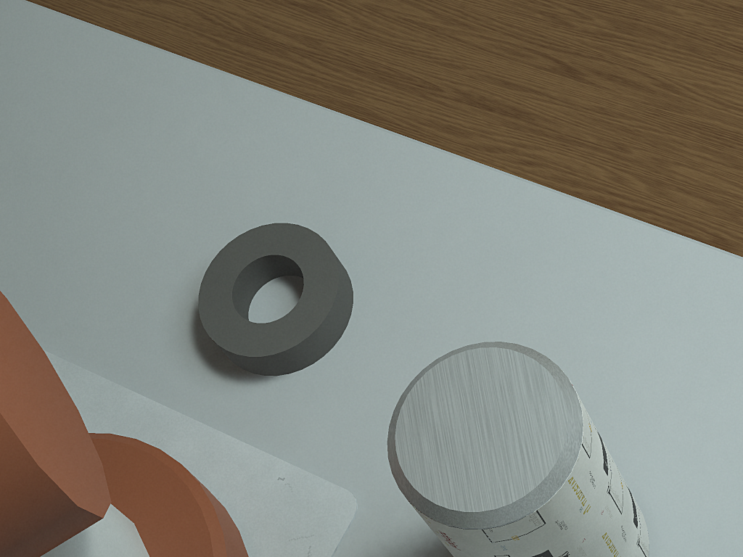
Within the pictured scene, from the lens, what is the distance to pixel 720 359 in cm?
74.4

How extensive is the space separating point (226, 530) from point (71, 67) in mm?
276

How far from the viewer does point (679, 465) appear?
729 mm

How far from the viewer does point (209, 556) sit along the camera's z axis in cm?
73.2

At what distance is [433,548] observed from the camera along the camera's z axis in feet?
2.445

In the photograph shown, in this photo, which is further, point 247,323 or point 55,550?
point 247,323

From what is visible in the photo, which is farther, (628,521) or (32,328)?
(32,328)

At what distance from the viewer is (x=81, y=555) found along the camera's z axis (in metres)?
0.681

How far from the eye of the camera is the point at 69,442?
641 millimetres

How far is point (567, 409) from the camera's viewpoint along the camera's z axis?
24.37 inches

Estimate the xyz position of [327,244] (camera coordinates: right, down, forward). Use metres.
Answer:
(-0.018, -0.014, 0.803)

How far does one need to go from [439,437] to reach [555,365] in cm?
4.5

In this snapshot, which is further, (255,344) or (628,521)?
(255,344)

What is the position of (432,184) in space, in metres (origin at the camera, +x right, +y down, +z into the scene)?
(0.026, -0.040, 0.823)

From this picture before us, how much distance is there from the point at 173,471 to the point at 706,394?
20.9 centimetres

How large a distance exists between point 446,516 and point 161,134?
0.325 meters

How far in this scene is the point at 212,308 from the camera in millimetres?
806
